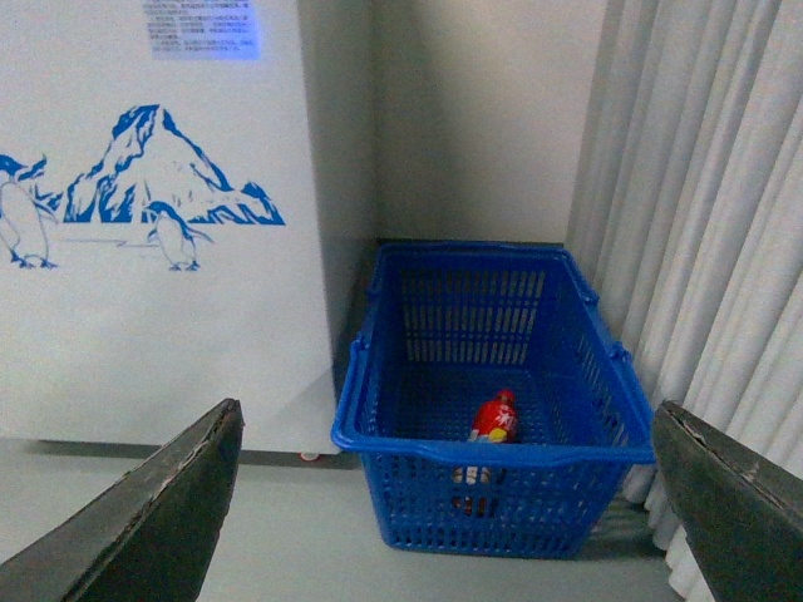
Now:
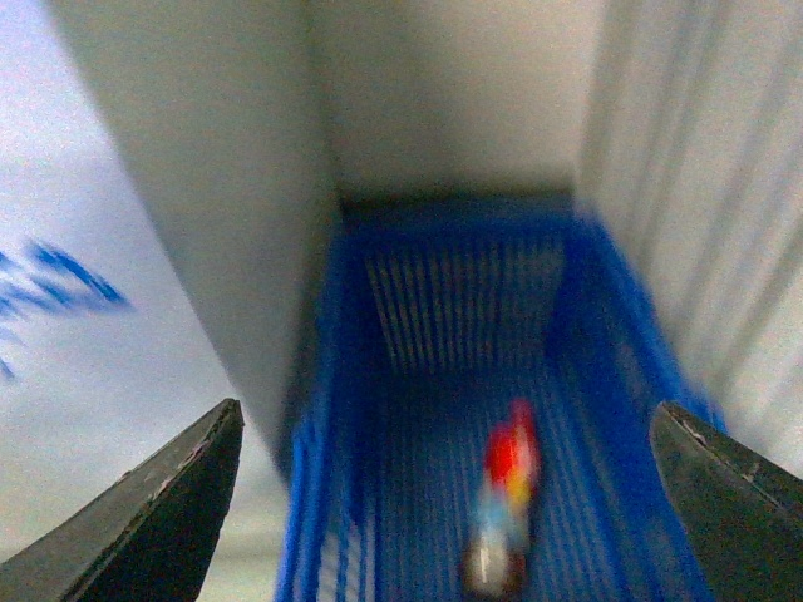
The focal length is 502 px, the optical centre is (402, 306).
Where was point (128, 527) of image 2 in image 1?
on the gripper
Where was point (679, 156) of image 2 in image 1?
[692, 283]
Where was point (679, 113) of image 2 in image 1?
[692, 246]
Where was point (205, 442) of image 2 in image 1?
on the gripper
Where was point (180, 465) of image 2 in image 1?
on the gripper
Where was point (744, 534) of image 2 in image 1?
on the gripper
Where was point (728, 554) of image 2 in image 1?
on the gripper
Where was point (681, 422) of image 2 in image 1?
on the gripper
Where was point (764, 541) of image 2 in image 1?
on the gripper
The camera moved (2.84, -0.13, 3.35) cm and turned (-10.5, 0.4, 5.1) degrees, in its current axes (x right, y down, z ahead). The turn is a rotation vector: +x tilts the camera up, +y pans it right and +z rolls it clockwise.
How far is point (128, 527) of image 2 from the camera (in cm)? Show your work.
Same point in image 1: it moves with the camera, so can't triangulate
Depth by eye ≈ 6.6 cm
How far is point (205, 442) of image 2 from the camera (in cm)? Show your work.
Same point in image 1: it moves with the camera, so can't triangulate
Depth by eye ≈ 8.4 cm
